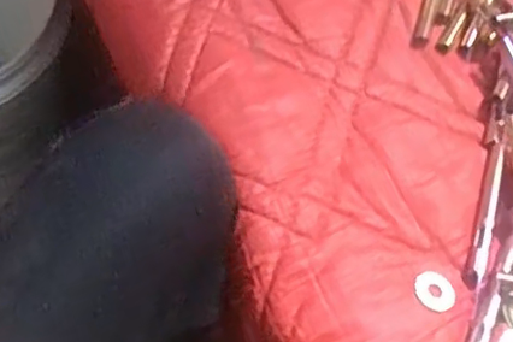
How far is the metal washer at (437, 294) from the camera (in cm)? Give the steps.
Edges: (434, 271), (434, 312)
Actual size ≈ 2.2 cm
Apparent size = 312 - 271 = 41 px
Focal length ≈ 720 px
Depth = focal length × actual size / apparent size = 720 × 2.2 / 41 = 38.6 cm
